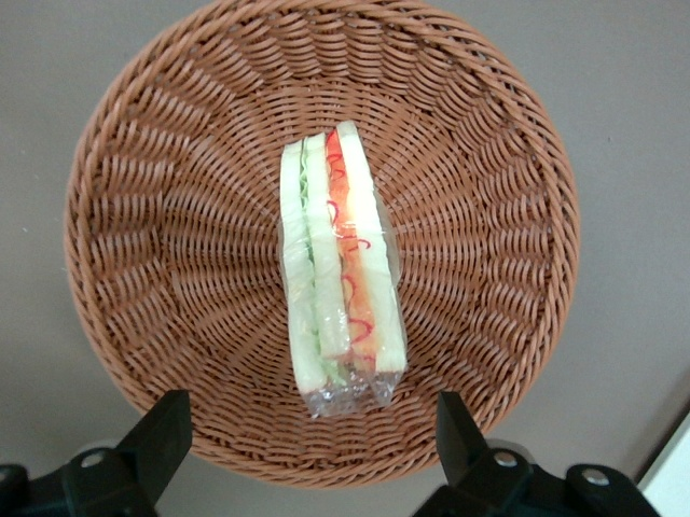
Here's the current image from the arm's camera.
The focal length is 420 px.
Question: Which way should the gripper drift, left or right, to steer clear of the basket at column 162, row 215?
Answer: right

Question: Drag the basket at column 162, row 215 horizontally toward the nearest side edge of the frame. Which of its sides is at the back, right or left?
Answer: right

